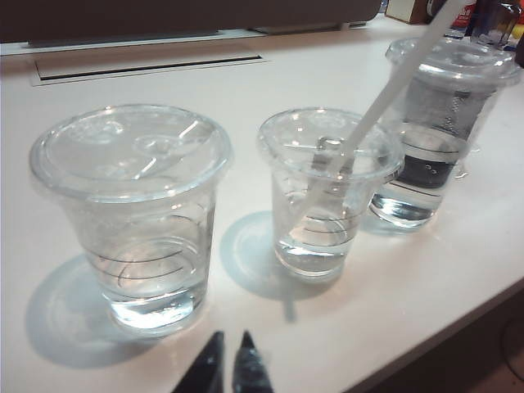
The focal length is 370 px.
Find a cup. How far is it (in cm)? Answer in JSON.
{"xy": [133, 172], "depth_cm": 17.7}
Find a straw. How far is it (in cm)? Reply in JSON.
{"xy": [448, 12], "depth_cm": 15.4}
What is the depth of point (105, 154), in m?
0.184
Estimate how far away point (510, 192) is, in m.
0.409
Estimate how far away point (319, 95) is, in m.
0.593
